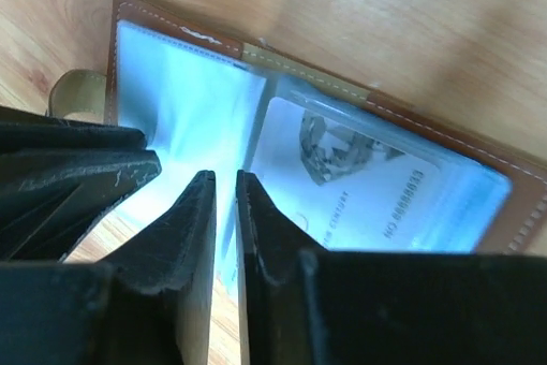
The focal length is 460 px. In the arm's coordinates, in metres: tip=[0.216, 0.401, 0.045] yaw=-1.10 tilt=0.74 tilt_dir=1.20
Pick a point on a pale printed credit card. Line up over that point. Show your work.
Pale printed credit card: at (351, 187)
Spot straight below the gripper: (245, 156)
Offset right in the image ~ 0.040 m
Offset up in the image ~ -0.003 m
Image right, in the arm's axes = (cos(yaw), sin(yaw)) = (cos(-1.10), sin(-1.10)) = (0.454, -0.891)
Image up, in the arm's axes = (-sin(yaw), cos(yaw)) = (0.891, 0.454)
Move = offset right * image right + offset up * image up = 0.040 * (0.454, -0.891) + (-0.003) * (0.891, 0.454) = (0.015, -0.037) m
Target = tip + move = (0.216, 0.401) + (0.015, -0.037) = (0.231, 0.364) m
Distance to move = sqrt(0.015**2 + (-0.037)**2) = 0.040 m
Lined up before the move (within 0.02 m)? 0.040 >= 0.02, so no
